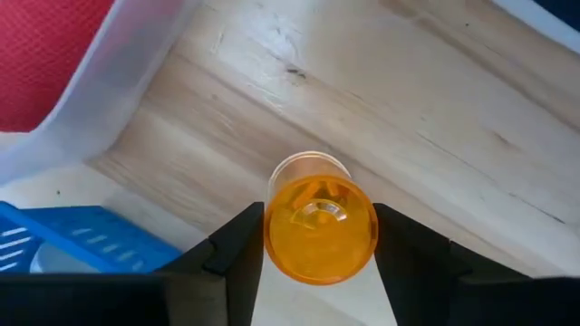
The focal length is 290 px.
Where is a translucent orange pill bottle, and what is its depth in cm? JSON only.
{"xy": [321, 230], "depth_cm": 9.3}
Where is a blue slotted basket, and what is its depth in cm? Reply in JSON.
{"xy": [85, 230], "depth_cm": 12.6}
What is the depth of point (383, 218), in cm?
9.1
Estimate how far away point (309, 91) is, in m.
0.156
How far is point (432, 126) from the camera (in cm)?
15.7
